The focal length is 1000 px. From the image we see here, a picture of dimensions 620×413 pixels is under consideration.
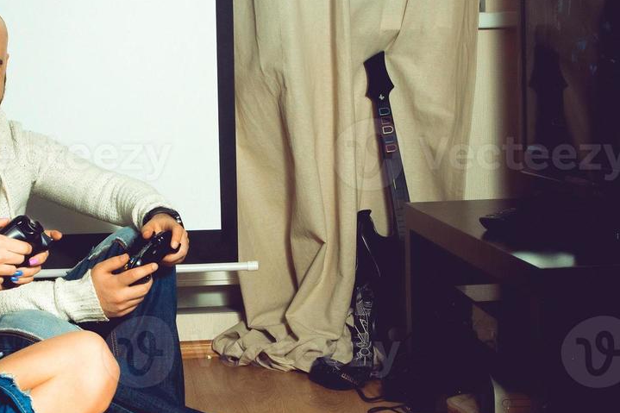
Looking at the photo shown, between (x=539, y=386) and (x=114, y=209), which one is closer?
(x=539, y=386)

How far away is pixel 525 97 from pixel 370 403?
0.86 m

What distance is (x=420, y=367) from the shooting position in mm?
2494

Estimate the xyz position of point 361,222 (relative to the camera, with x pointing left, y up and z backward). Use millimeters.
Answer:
(-145, -44, -2878)

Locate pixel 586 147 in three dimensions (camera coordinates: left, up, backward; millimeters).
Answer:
(-582, 127, -2188)

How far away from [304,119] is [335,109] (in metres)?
0.12

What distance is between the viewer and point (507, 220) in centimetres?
209

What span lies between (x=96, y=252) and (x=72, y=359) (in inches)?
24.0

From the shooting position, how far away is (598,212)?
2.18m

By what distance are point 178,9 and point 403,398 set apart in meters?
1.16

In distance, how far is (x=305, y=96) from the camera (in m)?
2.79

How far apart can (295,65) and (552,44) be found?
0.73 m

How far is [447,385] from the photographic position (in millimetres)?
2466

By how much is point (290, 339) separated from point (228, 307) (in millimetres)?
258

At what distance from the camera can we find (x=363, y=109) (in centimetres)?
295

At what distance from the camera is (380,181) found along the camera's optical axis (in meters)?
2.95

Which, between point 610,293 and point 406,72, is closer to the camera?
point 610,293

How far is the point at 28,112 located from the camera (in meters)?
2.49

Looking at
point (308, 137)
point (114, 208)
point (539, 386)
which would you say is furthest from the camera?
point (308, 137)

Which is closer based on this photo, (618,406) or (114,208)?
(618,406)

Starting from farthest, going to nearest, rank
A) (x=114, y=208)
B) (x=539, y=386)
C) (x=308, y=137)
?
(x=308, y=137)
(x=114, y=208)
(x=539, y=386)

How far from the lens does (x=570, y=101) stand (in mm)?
2262

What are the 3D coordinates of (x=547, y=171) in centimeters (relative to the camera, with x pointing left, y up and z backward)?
(-54, 8, -236)
